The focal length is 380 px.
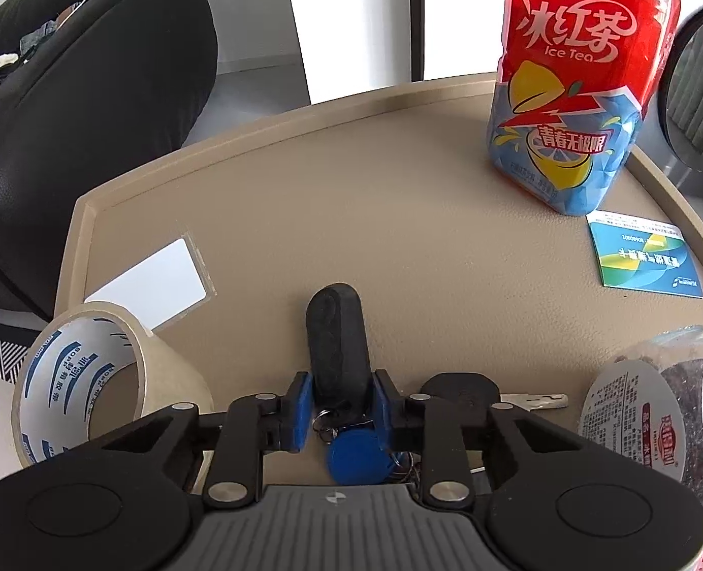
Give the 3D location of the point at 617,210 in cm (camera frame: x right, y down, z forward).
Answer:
(18.2, -5.2, 21.0)

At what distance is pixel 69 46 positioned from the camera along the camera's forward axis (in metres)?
0.456

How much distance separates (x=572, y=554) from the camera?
3.9 centimetres

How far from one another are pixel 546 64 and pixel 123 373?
10.93 inches

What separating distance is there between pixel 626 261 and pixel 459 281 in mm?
112

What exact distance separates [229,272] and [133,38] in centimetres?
77.7

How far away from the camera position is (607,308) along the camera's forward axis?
176mm

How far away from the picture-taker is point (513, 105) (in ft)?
0.598

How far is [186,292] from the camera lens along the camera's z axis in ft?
0.683

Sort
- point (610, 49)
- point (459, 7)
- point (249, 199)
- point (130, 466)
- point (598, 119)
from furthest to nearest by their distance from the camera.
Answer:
point (459, 7) → point (249, 199) → point (598, 119) → point (610, 49) → point (130, 466)

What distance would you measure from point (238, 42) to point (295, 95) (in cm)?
37.2

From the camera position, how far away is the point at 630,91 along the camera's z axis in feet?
0.407

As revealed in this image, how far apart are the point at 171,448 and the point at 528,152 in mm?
220

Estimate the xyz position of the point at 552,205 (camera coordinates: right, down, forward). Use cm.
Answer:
(12.4, -4.9, 20.7)

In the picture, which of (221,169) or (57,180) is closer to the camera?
(221,169)

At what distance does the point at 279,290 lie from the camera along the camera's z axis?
0.666 ft

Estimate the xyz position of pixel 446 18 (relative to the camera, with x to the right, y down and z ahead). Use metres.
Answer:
(0.188, -0.514, 0.584)

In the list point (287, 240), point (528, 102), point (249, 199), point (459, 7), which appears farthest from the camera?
point (459, 7)

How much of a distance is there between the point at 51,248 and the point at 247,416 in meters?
0.646

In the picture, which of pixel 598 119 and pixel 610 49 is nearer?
pixel 610 49

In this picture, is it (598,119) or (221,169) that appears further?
(221,169)

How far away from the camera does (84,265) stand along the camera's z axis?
22.6 cm

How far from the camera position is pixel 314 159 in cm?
25.5
